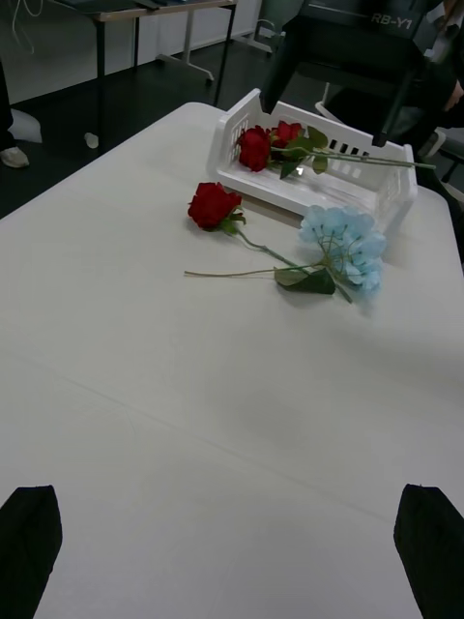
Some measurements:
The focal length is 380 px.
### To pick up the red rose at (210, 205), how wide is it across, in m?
0.068 metres

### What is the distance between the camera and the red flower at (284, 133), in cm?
77.6 centimetres

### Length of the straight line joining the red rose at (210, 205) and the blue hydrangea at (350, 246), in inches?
9.2 inches

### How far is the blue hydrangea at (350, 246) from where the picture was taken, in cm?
60.9 centimetres

